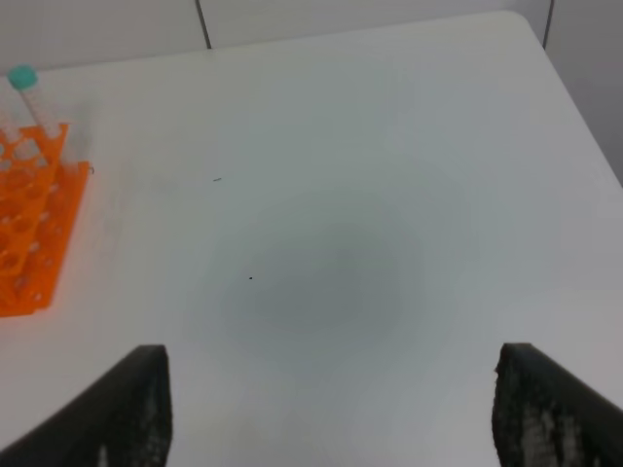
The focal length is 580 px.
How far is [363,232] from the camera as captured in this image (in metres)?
0.476

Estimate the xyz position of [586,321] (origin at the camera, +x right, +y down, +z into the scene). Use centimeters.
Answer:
(18.8, 5.7, 40.2)

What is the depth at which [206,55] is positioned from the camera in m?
0.677

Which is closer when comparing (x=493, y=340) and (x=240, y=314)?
(x=493, y=340)

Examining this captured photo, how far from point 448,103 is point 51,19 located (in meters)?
0.434

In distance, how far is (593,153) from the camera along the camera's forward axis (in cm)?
50.6

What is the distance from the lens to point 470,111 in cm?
56.0

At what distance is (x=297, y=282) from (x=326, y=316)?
0.039m

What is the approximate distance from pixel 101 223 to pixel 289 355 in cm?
22.1

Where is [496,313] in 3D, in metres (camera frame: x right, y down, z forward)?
(0.131, 0.054, 0.413)

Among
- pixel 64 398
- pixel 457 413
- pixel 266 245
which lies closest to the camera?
pixel 457 413

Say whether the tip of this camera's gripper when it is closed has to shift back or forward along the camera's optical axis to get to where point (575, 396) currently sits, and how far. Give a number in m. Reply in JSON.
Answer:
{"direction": "back", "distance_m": 0.027}

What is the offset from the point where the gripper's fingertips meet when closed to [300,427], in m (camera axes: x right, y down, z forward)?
(-0.011, 0.091, 0.256)

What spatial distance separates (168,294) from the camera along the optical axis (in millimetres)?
458

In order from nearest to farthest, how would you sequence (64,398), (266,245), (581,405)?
1. (581,405)
2. (64,398)
3. (266,245)

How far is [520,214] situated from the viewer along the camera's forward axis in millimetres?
470

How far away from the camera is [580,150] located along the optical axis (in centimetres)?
50.9

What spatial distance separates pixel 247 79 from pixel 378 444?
1.376 ft

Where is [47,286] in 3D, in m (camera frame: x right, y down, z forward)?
(-0.206, 0.039, 0.465)

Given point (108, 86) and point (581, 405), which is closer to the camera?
point (581, 405)

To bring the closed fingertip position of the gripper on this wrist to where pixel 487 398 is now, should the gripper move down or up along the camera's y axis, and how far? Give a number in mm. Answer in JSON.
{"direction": "down", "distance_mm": 72}

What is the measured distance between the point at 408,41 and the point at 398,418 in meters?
0.435

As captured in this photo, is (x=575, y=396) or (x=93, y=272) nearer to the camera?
(x=575, y=396)

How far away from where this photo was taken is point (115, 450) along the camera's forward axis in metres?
0.089

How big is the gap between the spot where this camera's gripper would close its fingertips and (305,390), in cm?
28.2

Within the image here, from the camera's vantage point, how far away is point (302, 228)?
48.7 centimetres

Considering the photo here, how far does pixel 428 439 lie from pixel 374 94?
354 millimetres
